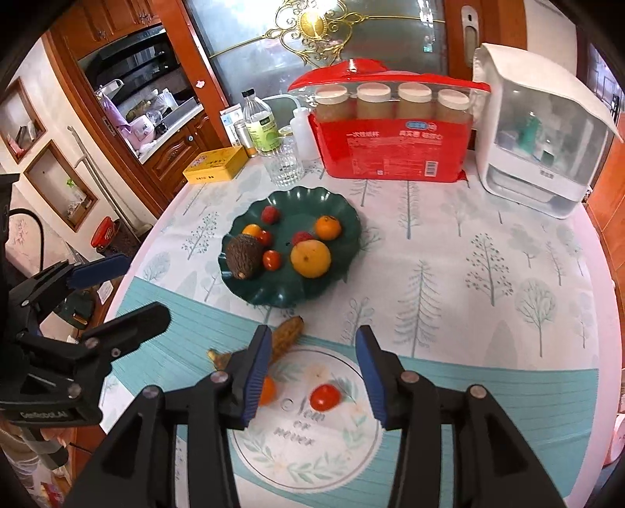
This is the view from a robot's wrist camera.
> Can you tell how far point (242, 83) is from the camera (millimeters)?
498 millimeters or so.
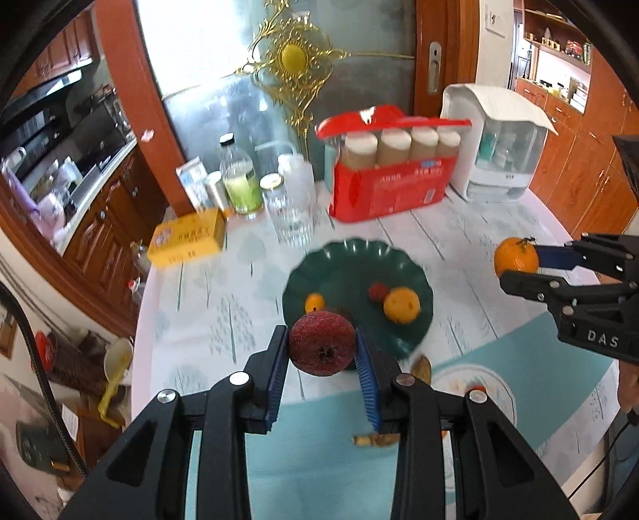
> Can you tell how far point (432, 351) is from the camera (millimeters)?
338 millimeters or so.
